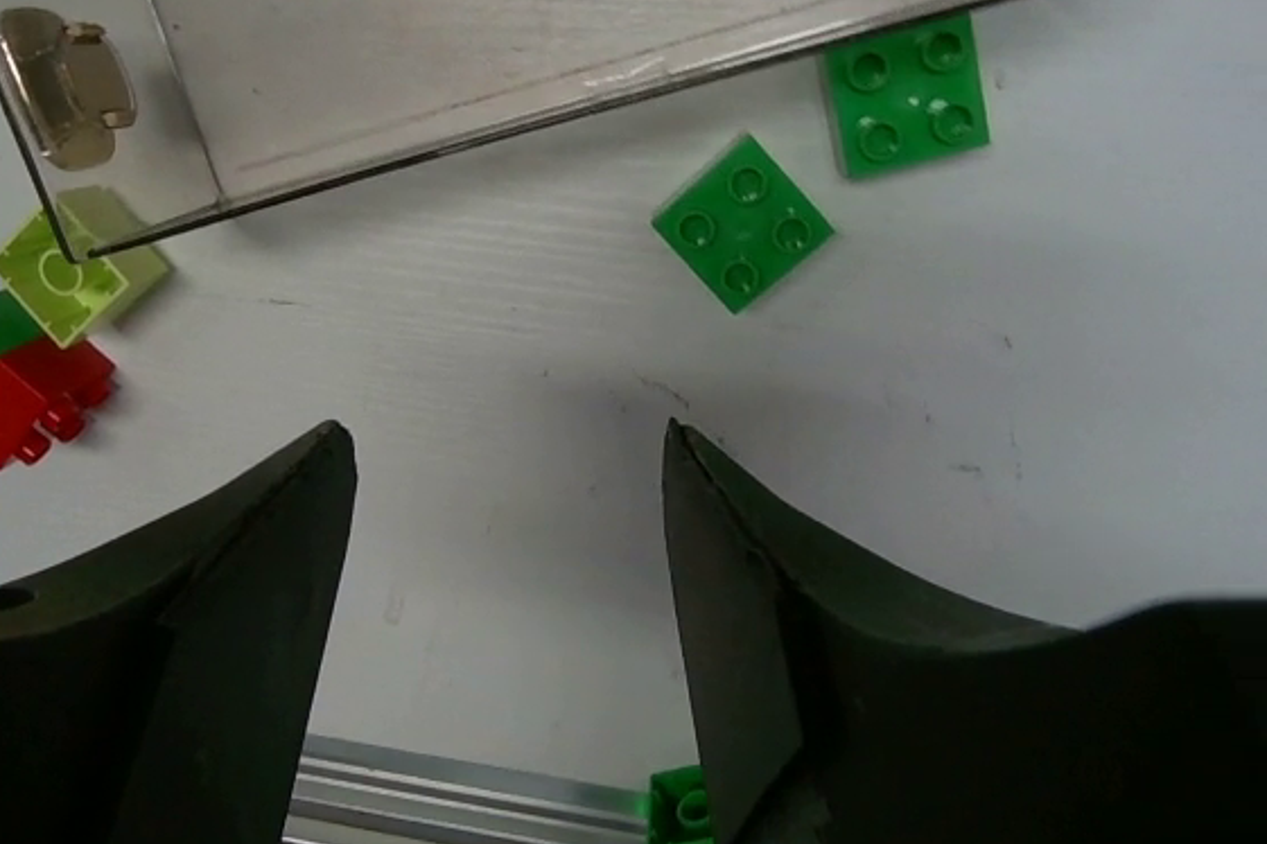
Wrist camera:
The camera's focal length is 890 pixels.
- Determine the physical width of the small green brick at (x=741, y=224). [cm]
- About 3.1 centimeters
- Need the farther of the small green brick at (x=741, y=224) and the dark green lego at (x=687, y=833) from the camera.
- The dark green lego
